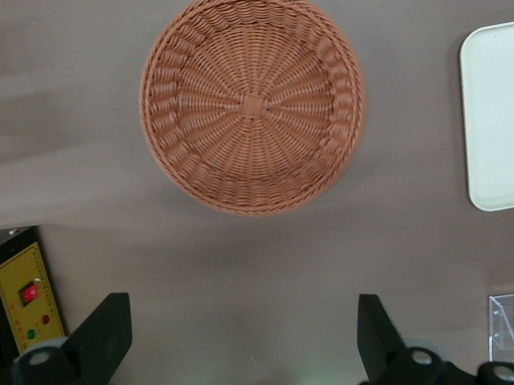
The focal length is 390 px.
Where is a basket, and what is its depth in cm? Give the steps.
Location: (252, 86)
Edges: (172, 20), (332, 181)
Size in pixels = √((332 − 172)² + (181 − 20)²) = 227 px
Physical size ≈ 28.9 cm
Distance from the camera = focal length × physical size ÷ size in pixels = 390 × 28.9 ÷ 227 = 49.7 cm
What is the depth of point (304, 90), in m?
0.539
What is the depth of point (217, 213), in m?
0.595
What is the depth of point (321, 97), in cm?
54.1
